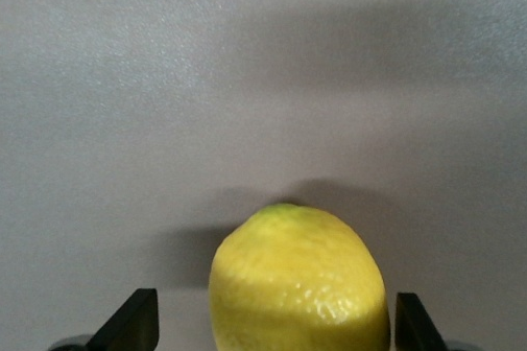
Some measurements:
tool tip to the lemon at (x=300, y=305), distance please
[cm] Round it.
About 4cm.

